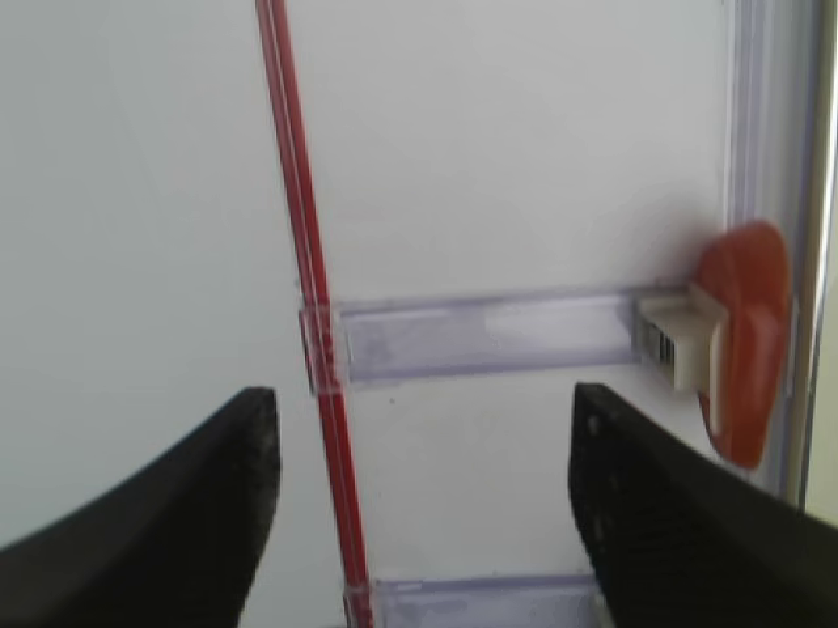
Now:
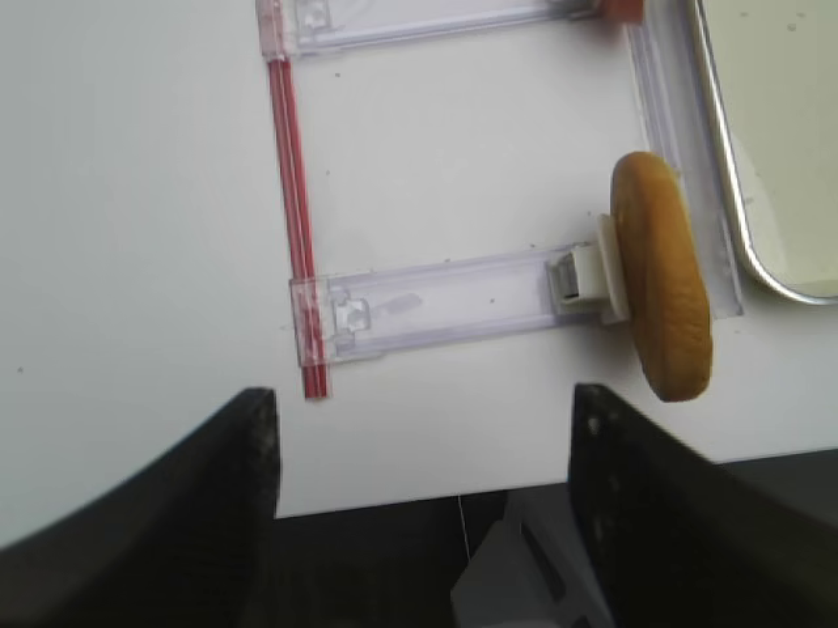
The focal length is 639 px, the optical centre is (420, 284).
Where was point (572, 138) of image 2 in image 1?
hidden
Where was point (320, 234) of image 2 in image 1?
[374, 550]
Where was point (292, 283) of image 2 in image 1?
[348, 588]
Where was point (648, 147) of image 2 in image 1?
hidden
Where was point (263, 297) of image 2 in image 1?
[321, 596]
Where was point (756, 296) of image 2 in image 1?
out of view
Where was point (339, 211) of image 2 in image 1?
[393, 532]
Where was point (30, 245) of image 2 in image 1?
hidden
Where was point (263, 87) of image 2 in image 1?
[314, 413]
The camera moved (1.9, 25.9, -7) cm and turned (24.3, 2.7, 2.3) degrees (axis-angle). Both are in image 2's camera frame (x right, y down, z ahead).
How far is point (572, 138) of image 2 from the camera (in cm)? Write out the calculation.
Same point in image 1: hidden, so can't triangulate
Depth: about 29.2 cm
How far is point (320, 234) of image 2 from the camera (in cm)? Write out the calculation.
Same point in image 1: (374, 550)
Lens distortion: small
Corrected for the turn = (374, 550) rotated by (-24.3, -2.7, -2.3) degrees = (343, 973)
Shift in y = 973 - 234 = 739 px
Pixels from centre = 973 - 284 = 689 px
Depth = (focal length * move down - pixels from centre * move ahead) / shift = (639 * 25.9 - 689 * (-7)) / 739 = (16550.1 - (-4823)) / 739 = 21373.1 / 739 = 28.9 cm
